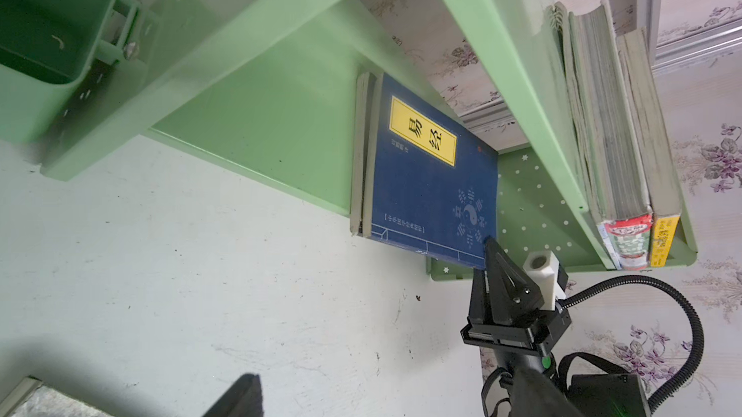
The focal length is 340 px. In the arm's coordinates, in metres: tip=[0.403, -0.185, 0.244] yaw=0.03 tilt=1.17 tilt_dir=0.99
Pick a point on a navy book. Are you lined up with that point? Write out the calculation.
Navy book: at (429, 195)
Where the gripper would land, going straight down: (104, 363)
Error right in the image ≈ 0.166 m
Error up in the image ≈ 0.128 m
Image right, in the arm's axes = (cos(yaw), sin(yaw)) = (cos(0.03), sin(0.03)) = (1.000, 0.030)
Image up, in the arm's axes = (-sin(yaw), cos(yaw)) = (-0.030, 1.000)
Move = error right × image right + error up × image up = 0.166 × (1.000, 0.030) + 0.128 × (-0.030, 1.000) = (0.162, 0.133) m
Target = tip + move = (0.403, -0.185) + (0.162, 0.133) = (0.565, -0.052) m
Distance to move = √(0.162² + 0.133²) = 0.210 m
Lined up (within 0.02 m)? 0.210 ≥ 0.02, so no
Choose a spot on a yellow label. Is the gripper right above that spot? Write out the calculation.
Yellow label: at (412, 126)
Where the gripper would land, going straight down: (104, 363)
Error right in the image ≈ 0.133 m
Error up in the image ≈ 0.179 m
Image right, in the arm's axes = (cos(yaw), sin(yaw)) = (cos(0.03), sin(0.03)) = (1.000, 0.030)
Image up, in the arm's axes = (-sin(yaw), cos(yaw)) = (-0.030, 1.000)
Move = error right × image right + error up × image up = 0.133 × (1.000, 0.030) + 0.179 × (-0.030, 1.000) = (0.128, 0.183) m
Target = tip + move = (0.403, -0.185) + (0.128, 0.183) = (0.531, -0.002) m
Distance to move = √(0.128² + 0.183²) = 0.223 m
Lined up (within 0.02 m)? 0.223 ≥ 0.02, so no
